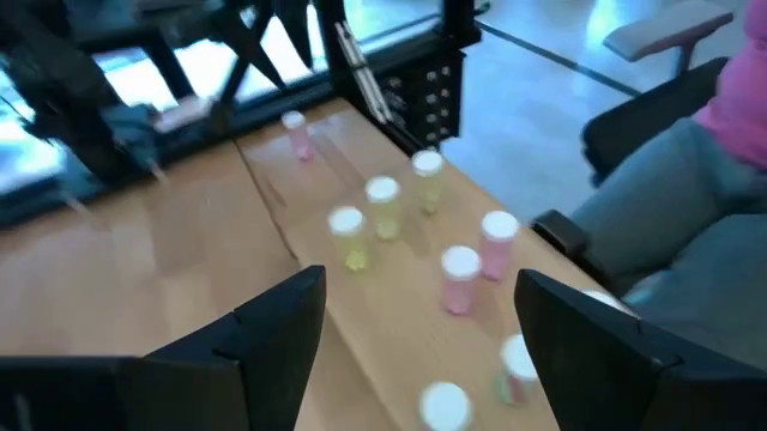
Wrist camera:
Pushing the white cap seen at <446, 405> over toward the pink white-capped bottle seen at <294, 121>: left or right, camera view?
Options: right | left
left
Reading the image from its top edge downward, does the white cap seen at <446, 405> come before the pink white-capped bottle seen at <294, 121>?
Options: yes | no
no
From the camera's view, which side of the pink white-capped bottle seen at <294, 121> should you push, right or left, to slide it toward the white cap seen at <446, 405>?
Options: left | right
left
